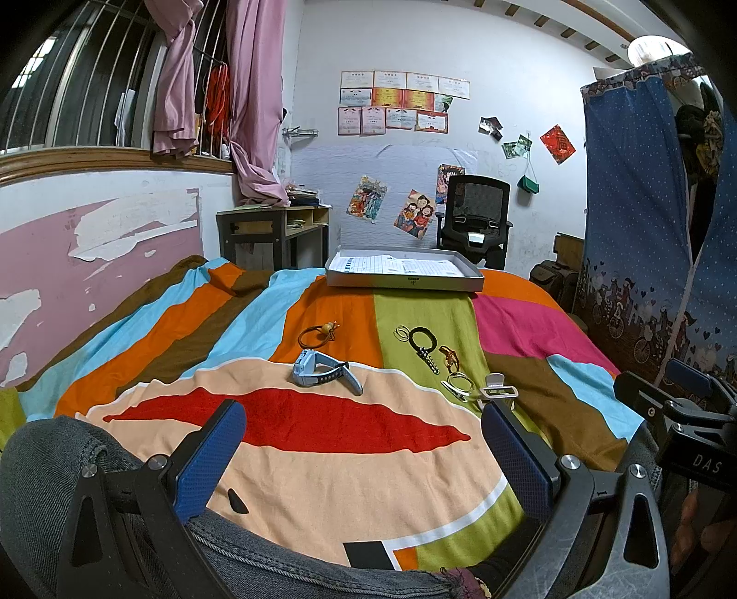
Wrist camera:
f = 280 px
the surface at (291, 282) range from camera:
780 mm
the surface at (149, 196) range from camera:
759 mm
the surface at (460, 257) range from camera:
754 mm
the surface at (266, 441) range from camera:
289 mm
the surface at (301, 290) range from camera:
716 mm
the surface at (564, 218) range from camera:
2134 mm
